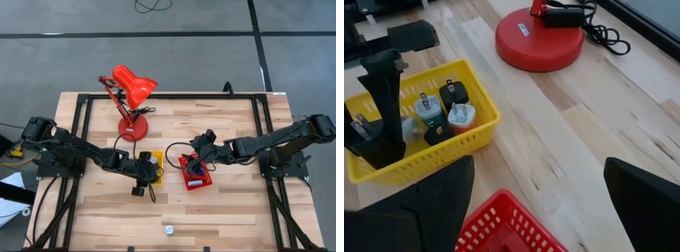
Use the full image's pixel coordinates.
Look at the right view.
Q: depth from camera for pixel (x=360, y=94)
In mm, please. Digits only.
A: 269
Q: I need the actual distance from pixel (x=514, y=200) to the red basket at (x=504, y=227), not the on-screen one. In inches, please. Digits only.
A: 2.2
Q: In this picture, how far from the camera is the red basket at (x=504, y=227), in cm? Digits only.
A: 23.1
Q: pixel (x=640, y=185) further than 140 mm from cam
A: No
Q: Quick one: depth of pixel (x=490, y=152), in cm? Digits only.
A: 28.3
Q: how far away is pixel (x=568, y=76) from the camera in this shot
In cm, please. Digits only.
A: 35.0
